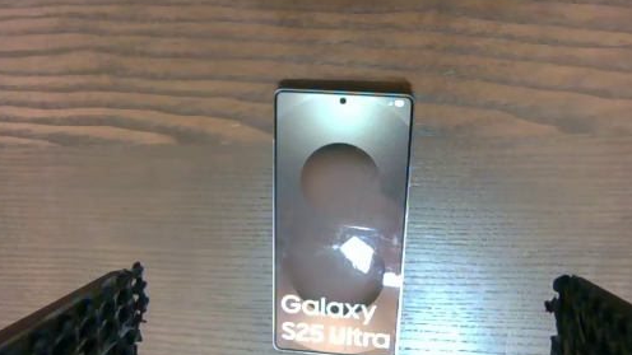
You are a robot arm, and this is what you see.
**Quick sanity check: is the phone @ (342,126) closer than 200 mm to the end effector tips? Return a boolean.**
True

